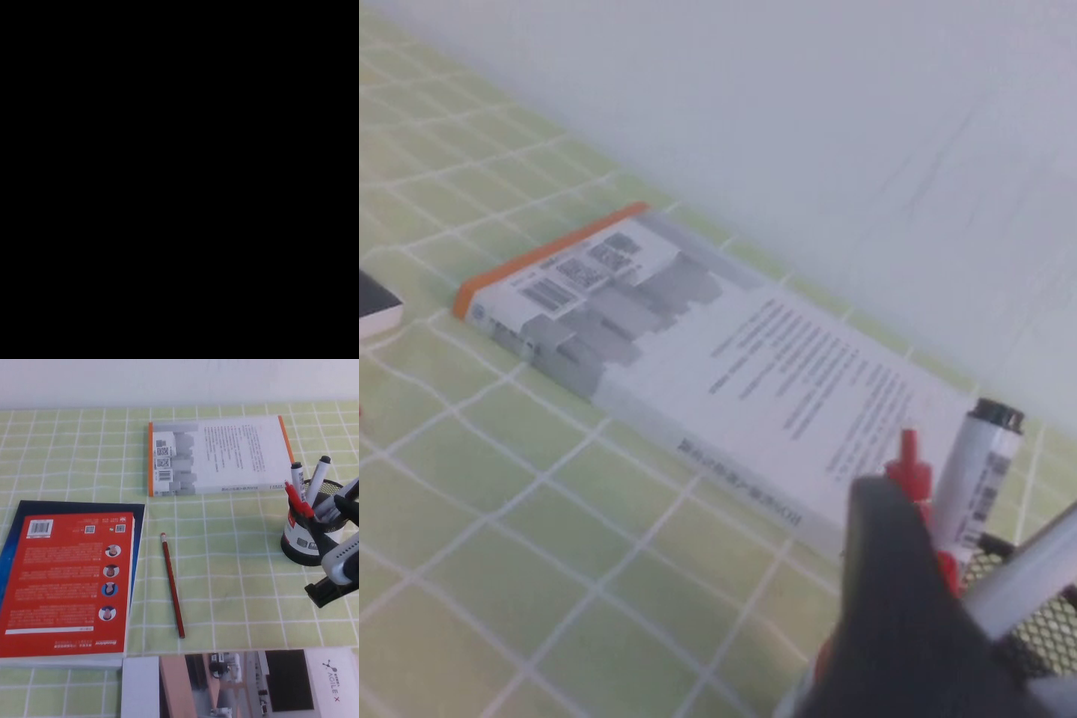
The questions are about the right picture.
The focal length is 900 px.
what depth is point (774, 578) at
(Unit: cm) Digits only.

36.4

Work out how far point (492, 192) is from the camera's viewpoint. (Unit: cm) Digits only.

54.0

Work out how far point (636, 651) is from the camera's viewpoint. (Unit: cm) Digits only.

30.5

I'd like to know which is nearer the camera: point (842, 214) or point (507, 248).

point (507, 248)

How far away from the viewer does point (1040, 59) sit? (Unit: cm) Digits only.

54.1

